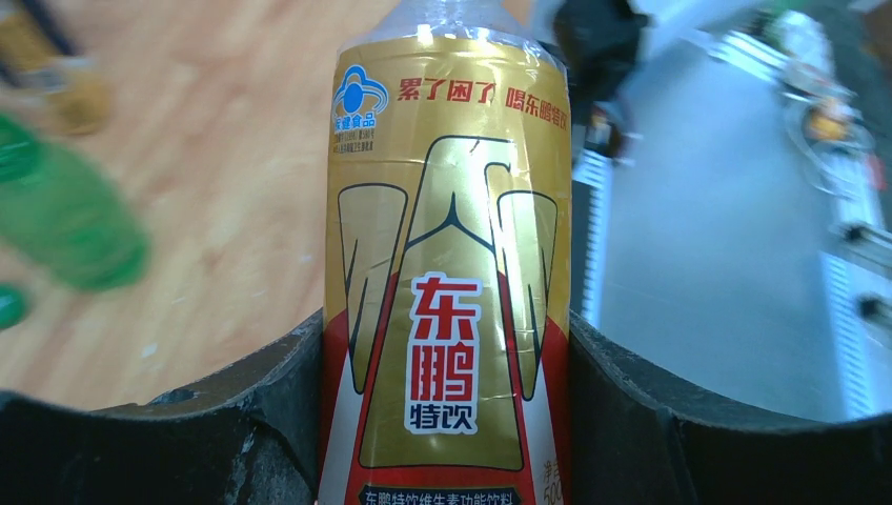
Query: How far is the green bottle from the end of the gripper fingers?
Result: about 8.5 in
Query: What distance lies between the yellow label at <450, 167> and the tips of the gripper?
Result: about 2.6 in
